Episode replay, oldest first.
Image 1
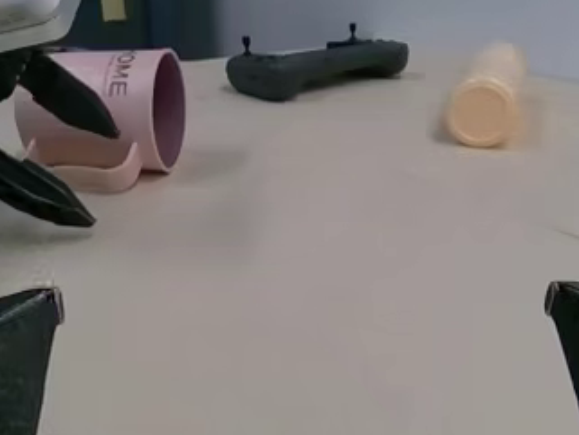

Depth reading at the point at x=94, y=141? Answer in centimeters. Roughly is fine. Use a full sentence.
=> In this image, the depth of the point at x=94, y=141 is roughly 44 cm.
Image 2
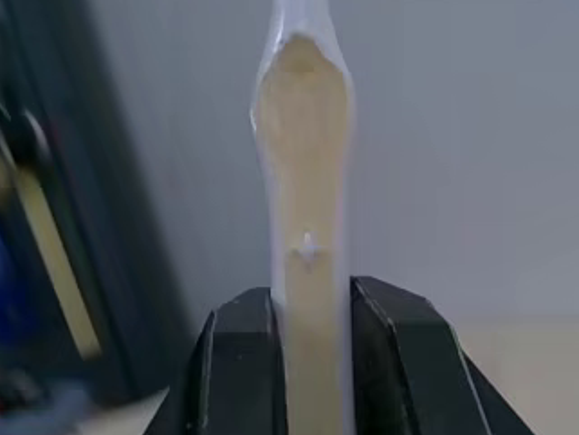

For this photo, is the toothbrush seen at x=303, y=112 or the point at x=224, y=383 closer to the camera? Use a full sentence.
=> Of the toothbrush seen at x=303, y=112 and the point at x=224, y=383, the lower depth value goes to the point at x=224, y=383.
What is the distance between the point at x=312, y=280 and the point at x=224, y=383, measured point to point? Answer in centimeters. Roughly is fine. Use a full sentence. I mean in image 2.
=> Taking depth into account, the point at x=312, y=280 and the point at x=224, y=383 are 2 cm apart.
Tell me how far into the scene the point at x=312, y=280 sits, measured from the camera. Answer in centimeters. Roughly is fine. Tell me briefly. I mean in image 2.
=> The point at x=312, y=280 is at a depth of 9 cm.
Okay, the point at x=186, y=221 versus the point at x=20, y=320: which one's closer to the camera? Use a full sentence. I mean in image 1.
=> The point at x=186, y=221 and the point at x=20, y=320 differ in depth, and the closer of them is the point at x=20, y=320.
